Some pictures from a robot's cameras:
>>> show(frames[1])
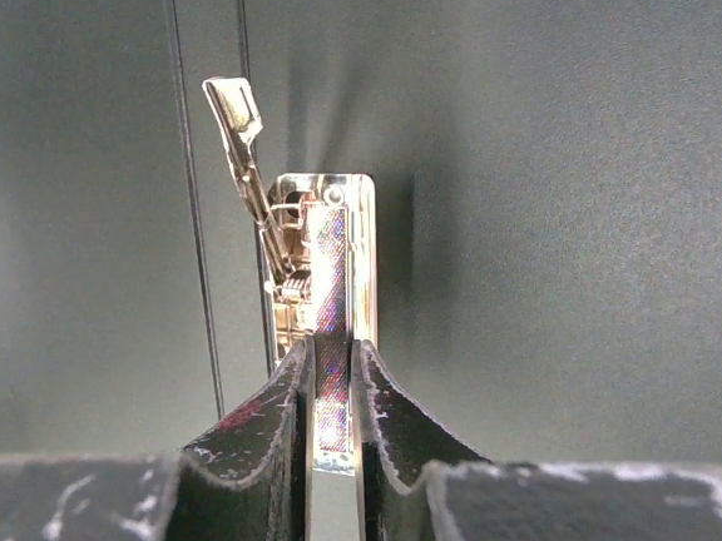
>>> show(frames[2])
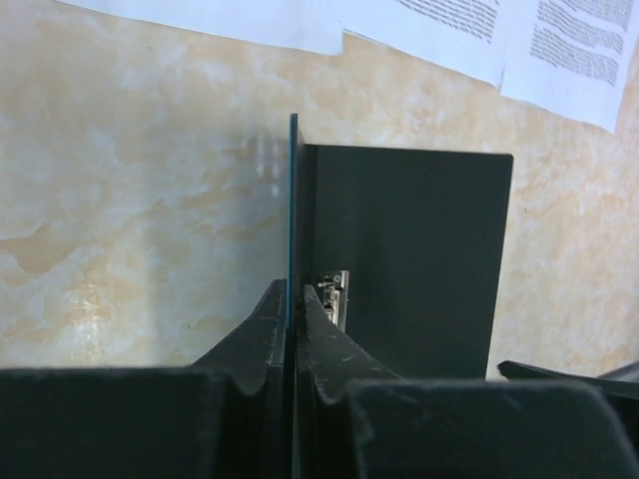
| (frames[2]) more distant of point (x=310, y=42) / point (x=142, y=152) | Point (x=310, y=42). |
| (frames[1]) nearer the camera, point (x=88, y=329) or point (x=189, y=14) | Point (x=189, y=14). |
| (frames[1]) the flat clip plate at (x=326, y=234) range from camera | 0.15m. |
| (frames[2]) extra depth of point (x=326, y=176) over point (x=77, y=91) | 0.10m. |
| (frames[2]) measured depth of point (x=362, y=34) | 0.34m. |
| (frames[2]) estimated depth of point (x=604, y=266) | 0.59m. |
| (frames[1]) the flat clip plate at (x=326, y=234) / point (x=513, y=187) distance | 0.05m. |
